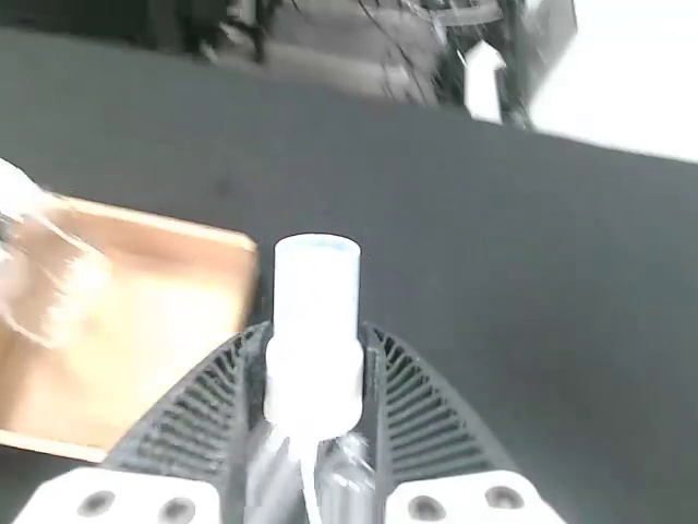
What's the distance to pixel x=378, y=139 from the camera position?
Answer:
0.441 m.
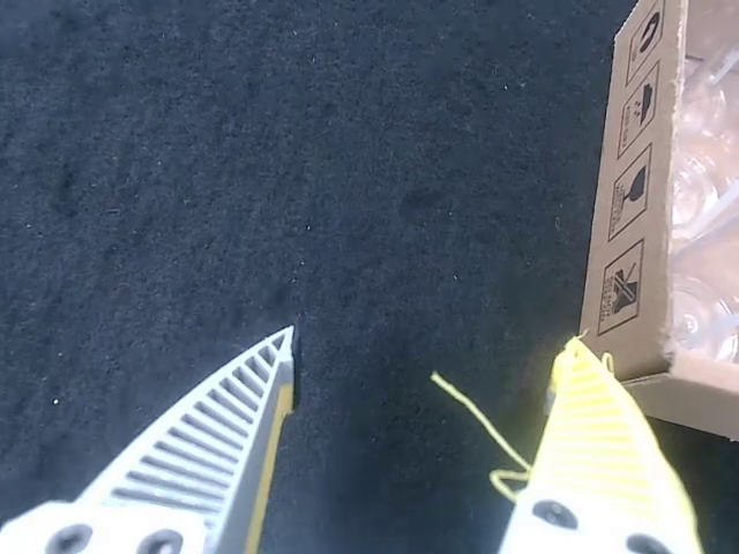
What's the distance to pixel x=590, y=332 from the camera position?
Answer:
0.158 m.
